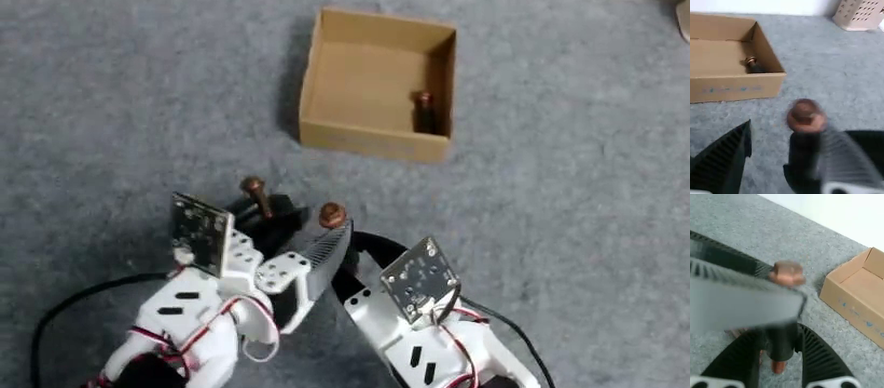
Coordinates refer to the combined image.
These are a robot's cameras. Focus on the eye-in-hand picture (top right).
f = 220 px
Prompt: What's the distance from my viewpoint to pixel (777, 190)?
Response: It's 24.3 centimetres away.

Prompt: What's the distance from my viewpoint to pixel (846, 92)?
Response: It's 39.5 centimetres away.

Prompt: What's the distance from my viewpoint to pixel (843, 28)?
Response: It's 56.2 centimetres away.

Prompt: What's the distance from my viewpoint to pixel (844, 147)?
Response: It's 9.9 centimetres away.

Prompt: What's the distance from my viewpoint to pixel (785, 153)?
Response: It's 27.6 centimetres away.

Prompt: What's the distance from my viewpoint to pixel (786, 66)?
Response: It's 39.0 centimetres away.

